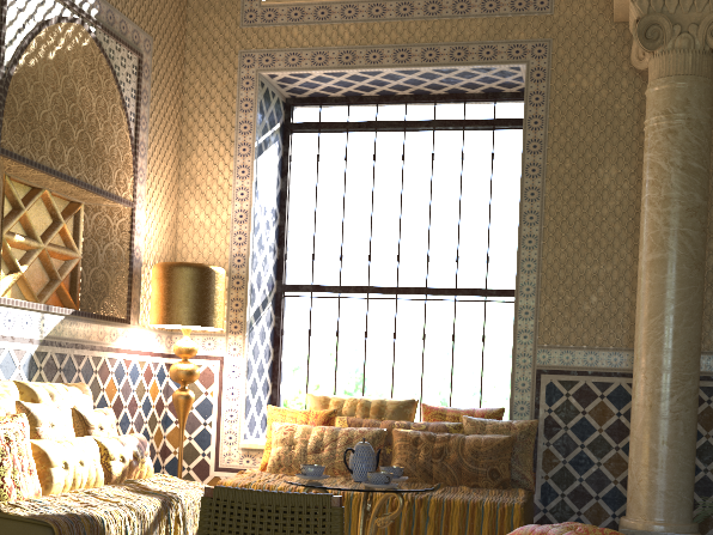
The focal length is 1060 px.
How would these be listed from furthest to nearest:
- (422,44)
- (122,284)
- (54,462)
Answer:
1. (422,44)
2. (122,284)
3. (54,462)

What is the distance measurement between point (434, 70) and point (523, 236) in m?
1.98

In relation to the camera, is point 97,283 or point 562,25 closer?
point 97,283

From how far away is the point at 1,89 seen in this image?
8272 mm

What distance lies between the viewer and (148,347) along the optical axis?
10.9 metres

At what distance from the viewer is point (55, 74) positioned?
9.10m

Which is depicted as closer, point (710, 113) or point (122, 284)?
point (710, 113)

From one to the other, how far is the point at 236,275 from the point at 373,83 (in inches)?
101

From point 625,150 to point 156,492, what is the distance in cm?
561

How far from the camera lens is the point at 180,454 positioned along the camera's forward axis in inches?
410

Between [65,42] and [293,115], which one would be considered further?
[293,115]

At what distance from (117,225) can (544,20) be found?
468 cm

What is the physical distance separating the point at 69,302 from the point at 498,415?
4.26 metres

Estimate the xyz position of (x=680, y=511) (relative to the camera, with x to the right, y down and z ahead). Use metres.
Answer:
(2.84, 2.14, 9.18)

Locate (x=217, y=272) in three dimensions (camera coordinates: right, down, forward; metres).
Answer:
(-1.37, 0.05, 10.44)

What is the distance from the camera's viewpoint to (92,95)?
384 inches

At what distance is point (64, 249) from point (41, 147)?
120cm

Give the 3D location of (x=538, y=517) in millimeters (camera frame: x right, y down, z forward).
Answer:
(1806, 2463, 10299)

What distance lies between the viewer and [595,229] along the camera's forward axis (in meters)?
10.5

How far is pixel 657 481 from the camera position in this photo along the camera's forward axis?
30.2 ft

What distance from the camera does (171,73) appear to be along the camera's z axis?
1145 cm

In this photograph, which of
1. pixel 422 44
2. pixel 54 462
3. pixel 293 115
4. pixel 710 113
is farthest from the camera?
pixel 293 115

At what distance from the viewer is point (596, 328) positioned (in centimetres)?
1041
